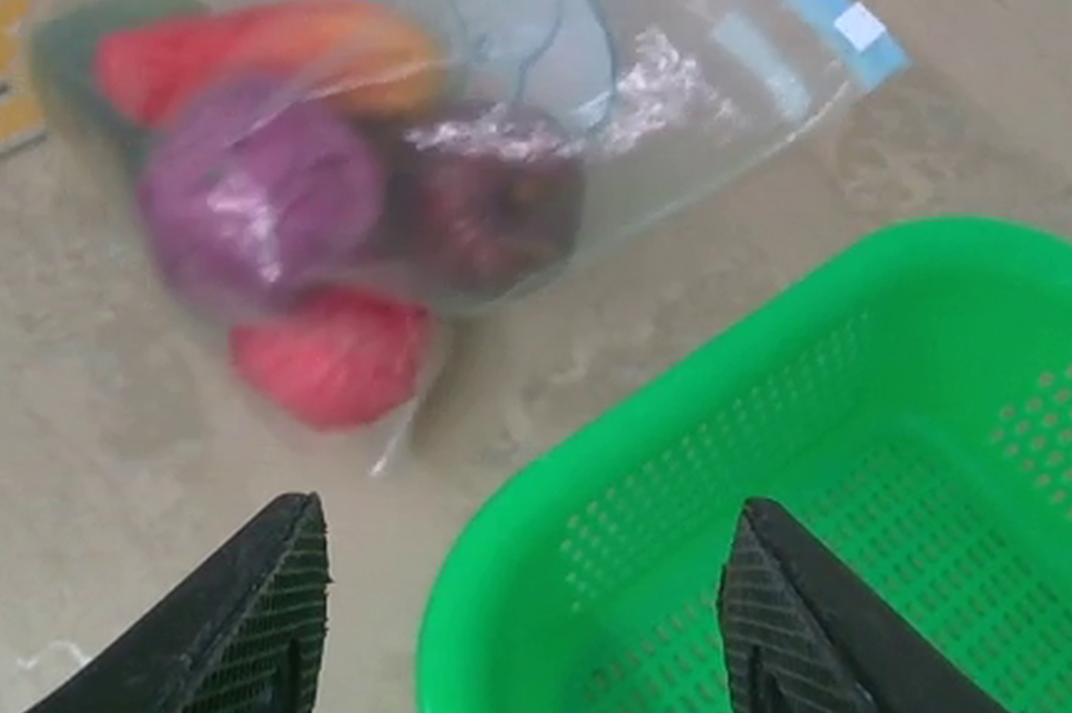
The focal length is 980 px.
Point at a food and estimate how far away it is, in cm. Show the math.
Location: (340, 360)
Opposite edges: (264, 393), (433, 318)
Apparent span = sqrt((433 - 264)^2 + (393 - 318)^2) = 185 px
True span: about 6.4 cm
Distance from the camera = focal length * true span / apparent span = 980 * 6.4 / 185 = 33.9 cm
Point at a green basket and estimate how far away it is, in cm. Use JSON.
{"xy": [1060, 484], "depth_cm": 35.5}
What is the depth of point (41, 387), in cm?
39.5
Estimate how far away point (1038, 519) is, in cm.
36.7
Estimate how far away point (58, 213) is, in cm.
44.0
